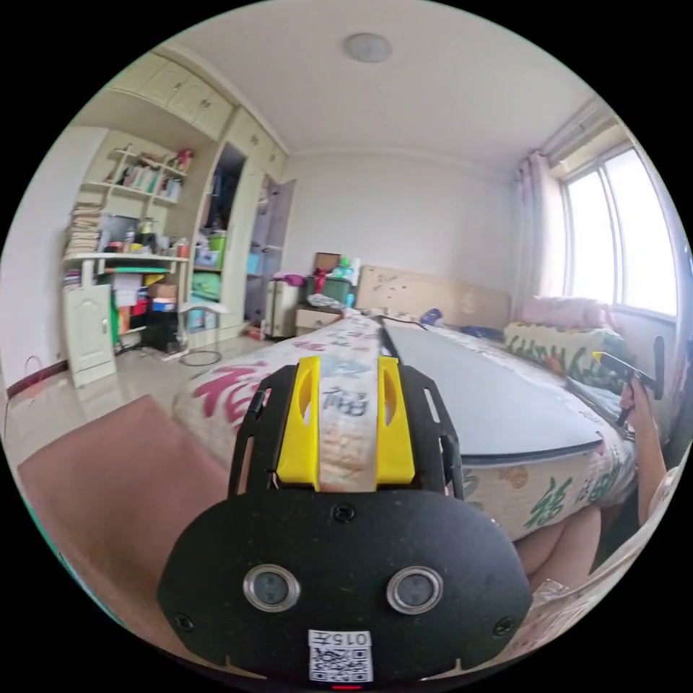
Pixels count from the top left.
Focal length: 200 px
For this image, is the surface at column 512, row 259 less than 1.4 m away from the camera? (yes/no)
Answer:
No
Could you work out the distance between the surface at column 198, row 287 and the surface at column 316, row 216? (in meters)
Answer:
2.21 m
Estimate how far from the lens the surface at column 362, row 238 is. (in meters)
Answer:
3.01 m
